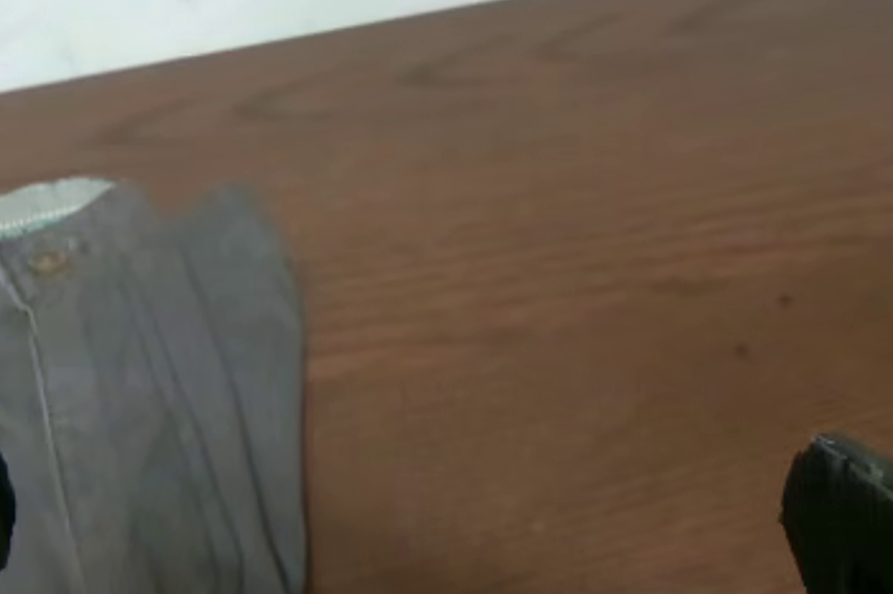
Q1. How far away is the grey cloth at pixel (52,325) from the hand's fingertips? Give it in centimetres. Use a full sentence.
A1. The distance separating the grey cloth from the fingertips is 23.9 centimeters.

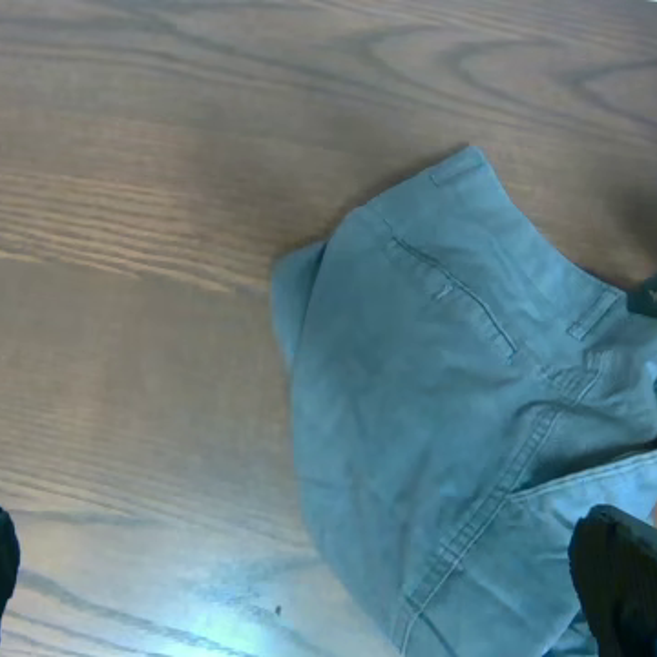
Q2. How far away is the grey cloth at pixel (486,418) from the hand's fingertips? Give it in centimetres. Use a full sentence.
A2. The distance separating the grey cloth from the fingertips is 37.3 centimeters.

